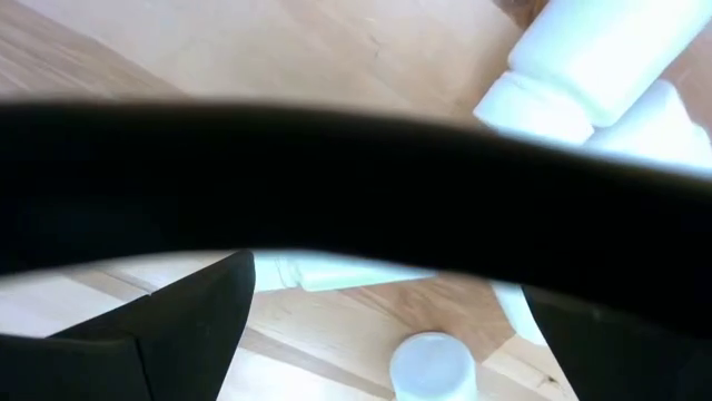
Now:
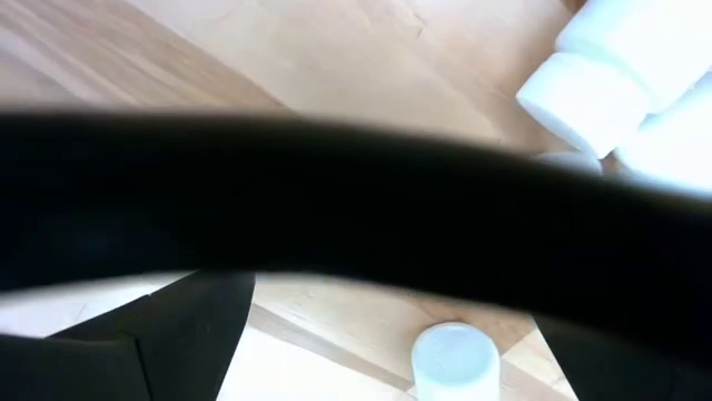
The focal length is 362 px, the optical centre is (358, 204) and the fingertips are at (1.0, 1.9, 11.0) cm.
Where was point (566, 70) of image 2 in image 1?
[516, 89]
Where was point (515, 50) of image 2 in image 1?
[471, 68]
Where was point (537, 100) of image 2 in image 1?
[493, 117]
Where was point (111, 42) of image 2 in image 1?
[72, 75]
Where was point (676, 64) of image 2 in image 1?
[617, 82]
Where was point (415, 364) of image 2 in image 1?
[394, 377]
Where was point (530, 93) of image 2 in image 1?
[486, 109]
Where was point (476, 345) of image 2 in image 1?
[453, 355]
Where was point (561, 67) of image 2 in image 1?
[510, 86]
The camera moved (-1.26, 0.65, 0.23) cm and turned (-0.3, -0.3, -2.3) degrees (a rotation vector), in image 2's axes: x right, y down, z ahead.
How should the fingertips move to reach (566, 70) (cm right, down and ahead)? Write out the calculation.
Same point in image 1: (516, 89)
Lens distortion: small
Corrected for the turn = (516, 89) rotated by (0.3, 0.3, 2.3) degrees = (523, 93)
Parallax in x = 523 - 566 = -43 px
Pixels from centre = 523 - 358 = 165 px
Depth = (focal length * move right - pixels from centre * move ahead) / parallax = (362 * (-1.26) - 165 * 0.23) / (-43) = (-456.12 - 37.95) / (-43) = -494.07 / (-43) = 11.5 cm
Right of the camera = (x - centre x) * depth / focal length = (566 - 358) * 11.5 / 362 = 6.6 cm
Down from the camera = (y - centre y) * depth / focal length = (70 - 204) * 11.5 / 362 = -4.3 cm
Offset = (right, down, depth) - fingertips = (6.6, -4.3, 11.5) - (1.0, 1.9, 11.0) = (5.6, -6.2, 0.5) cm
Between the fingers? no
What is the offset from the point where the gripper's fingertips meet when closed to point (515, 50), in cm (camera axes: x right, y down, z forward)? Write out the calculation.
Same point in image 1: (471, 68)
Lens distortion: small
Corrected for the turn = (471, 68) rotated by (0.3, 0.3, 2.3) degrees = (479, 70)
Parallax in x = 479 - 515 = -36 px
Pixels from centre = 479 - 358 = 121 px
Depth = (focal length * move right - pixels from centre * move ahead) / parallax = (362 * (-1.26) - 121 * 0.23) / (-36) = (-456.12 - 27.83) / (-36) = -483.95 / (-36) = 13.4 cm
Right of the camera = (x - centre x) * depth / focal length = (515 - 358) * 13.4 / 362 = 5.8 cm
Down from the camera = (y - centre y) * depth / focal length = (50 - 204) * 13.4 / 362 = -5.7 cm
Offset = (right, down, depth) - fingertips = (5.8, -5.7, 13.4) - (1.0, 1.9, 11.0) = (4.8, -7.6, 2.4) cm
Between the fingers? no
